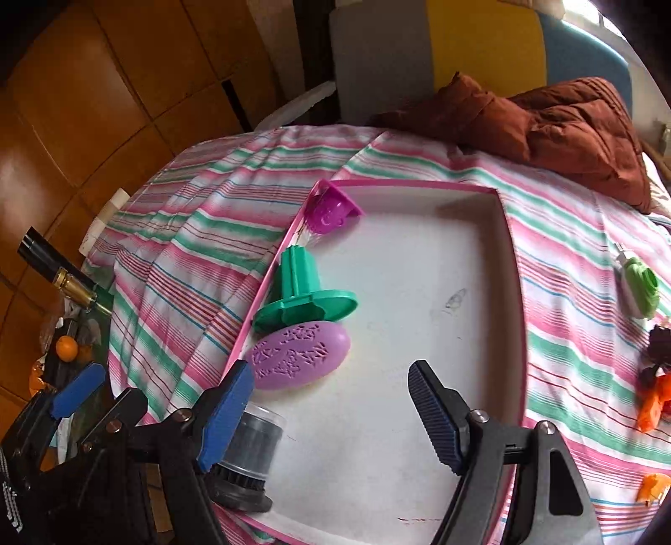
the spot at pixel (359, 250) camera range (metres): 0.23
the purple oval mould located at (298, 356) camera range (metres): 0.16
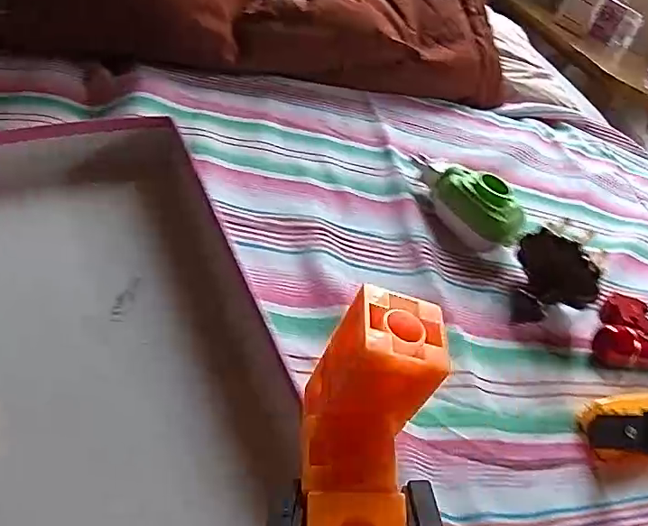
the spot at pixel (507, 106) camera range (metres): 0.62
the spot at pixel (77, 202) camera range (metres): 0.28
